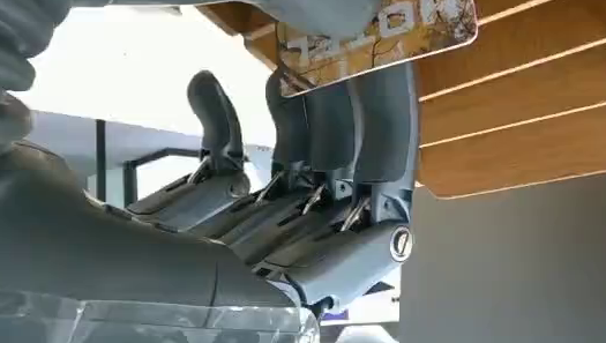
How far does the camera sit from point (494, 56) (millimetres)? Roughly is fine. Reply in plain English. Depth: 152mm.
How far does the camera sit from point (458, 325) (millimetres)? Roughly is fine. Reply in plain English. Depth: 287mm.
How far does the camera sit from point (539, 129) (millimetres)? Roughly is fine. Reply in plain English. Depth: 188mm.
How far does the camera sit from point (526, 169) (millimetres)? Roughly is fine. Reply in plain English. Depth: 189mm.
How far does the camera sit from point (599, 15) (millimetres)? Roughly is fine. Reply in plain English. Depth: 133mm.
